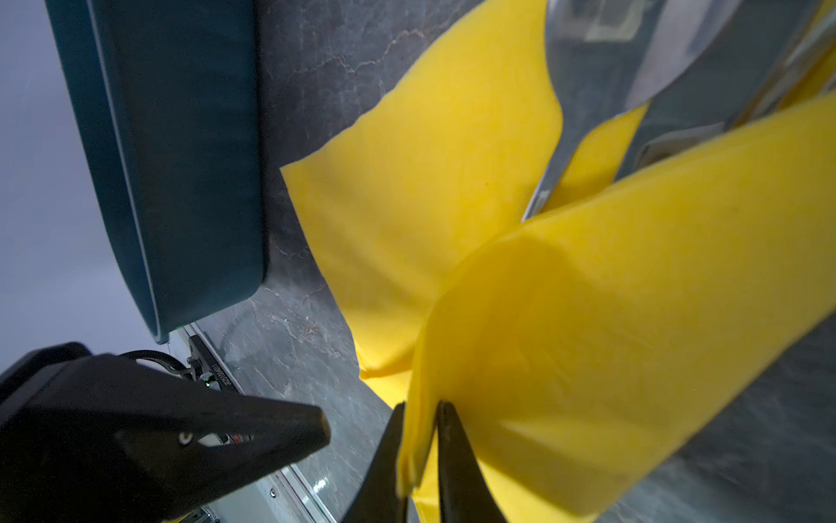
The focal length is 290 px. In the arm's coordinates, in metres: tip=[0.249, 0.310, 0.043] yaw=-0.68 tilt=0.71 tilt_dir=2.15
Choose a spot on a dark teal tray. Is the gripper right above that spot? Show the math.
Dark teal tray: pixel (158, 60)
Spot straight below the gripper: (463, 373)
Error right in the picture ≈ -0.125 m
Error up in the picture ≈ 0.113 m
Picture right, in the arm's axes = (cos(yaw), sin(yaw)) = (cos(-0.68), sin(-0.68)) = (0.778, -0.629)
Picture up, in the arm's axes = (-sin(yaw), cos(yaw)) = (0.629, 0.778)
Move = error right · picture right + error up · picture up = -0.125 · (0.778, -0.629) + 0.113 · (0.629, 0.778) = (-0.026, 0.167) m
New position = tip + move = (0.249, 0.310) + (-0.026, 0.167) = (0.223, 0.477) m
Distance to move = √((-0.026)² + 0.167²) = 0.169 m
Lined up (within 0.02 m)? 0.169 ≥ 0.02, so no
